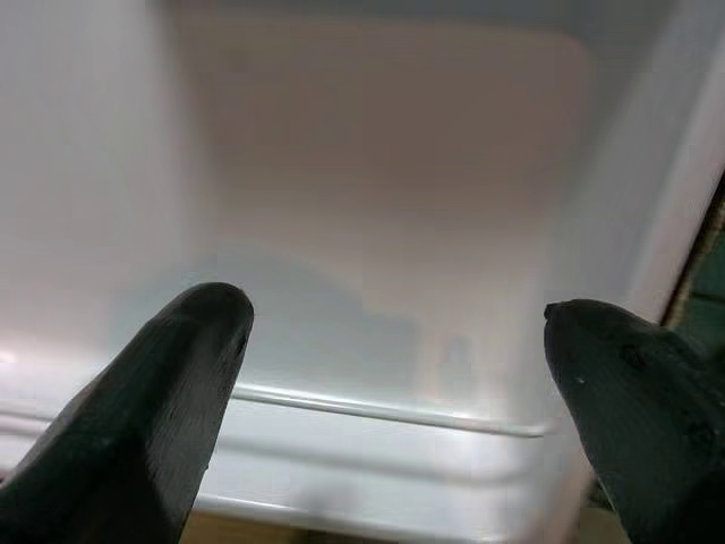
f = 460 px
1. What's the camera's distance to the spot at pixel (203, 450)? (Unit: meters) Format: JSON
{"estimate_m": 0.077}
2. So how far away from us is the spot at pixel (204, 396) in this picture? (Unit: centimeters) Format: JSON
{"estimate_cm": 7.5}
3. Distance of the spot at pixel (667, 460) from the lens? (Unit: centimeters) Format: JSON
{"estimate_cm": 6.7}
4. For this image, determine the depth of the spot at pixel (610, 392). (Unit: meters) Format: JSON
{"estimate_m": 0.077}
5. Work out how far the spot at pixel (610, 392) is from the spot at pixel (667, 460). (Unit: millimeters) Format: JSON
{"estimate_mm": 13}
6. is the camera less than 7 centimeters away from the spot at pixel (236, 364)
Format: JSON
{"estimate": false}
